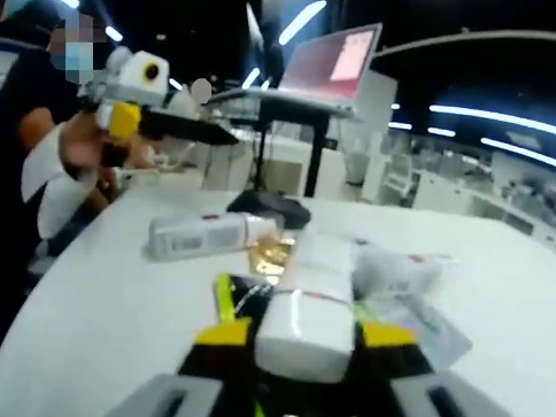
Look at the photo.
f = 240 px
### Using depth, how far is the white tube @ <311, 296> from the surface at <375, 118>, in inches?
188 inches

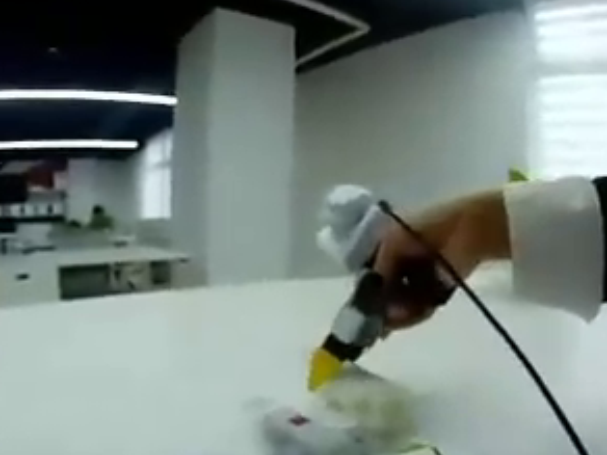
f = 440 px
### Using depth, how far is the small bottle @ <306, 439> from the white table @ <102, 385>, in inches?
11 inches

